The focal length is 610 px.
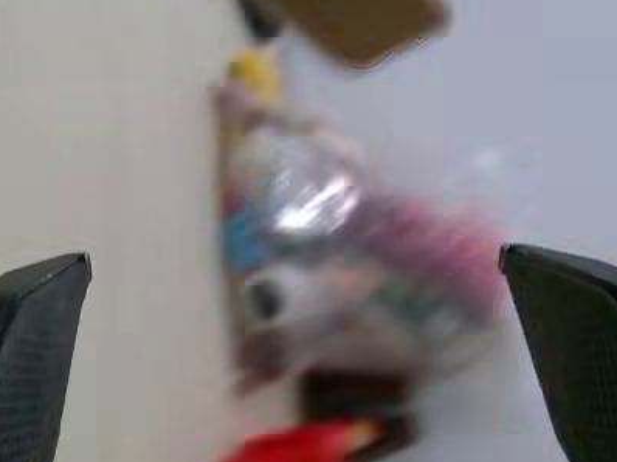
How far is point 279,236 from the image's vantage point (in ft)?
1.527

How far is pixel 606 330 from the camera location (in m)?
0.079

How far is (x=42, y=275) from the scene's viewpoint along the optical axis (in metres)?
0.082

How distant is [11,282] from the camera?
7.7 cm

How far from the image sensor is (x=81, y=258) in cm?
9.5

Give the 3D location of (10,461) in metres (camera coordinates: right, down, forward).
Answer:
(-0.034, 0.026, 0.067)

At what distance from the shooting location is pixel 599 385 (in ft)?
0.264

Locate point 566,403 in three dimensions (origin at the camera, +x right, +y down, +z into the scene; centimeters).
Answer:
(3.5, 2.4, 8.9)

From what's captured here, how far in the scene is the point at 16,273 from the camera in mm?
85

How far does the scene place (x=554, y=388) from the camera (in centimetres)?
9.3

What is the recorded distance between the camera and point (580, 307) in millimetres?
85
